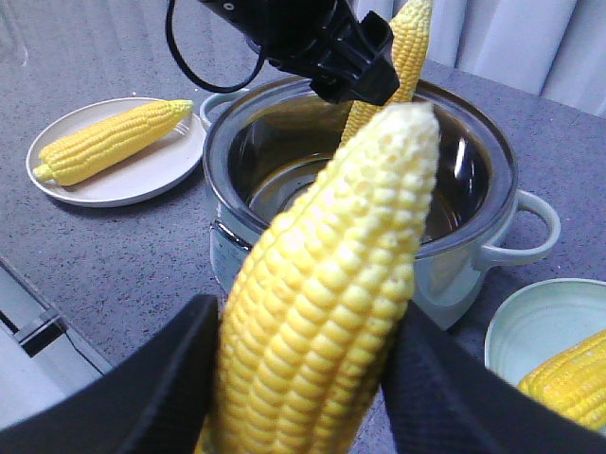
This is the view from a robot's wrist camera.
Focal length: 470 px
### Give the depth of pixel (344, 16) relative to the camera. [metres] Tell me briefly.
0.272m or so.

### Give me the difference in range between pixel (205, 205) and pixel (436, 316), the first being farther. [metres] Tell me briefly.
Roughly 0.163m.

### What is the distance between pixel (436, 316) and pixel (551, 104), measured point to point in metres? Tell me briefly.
0.461m or so.

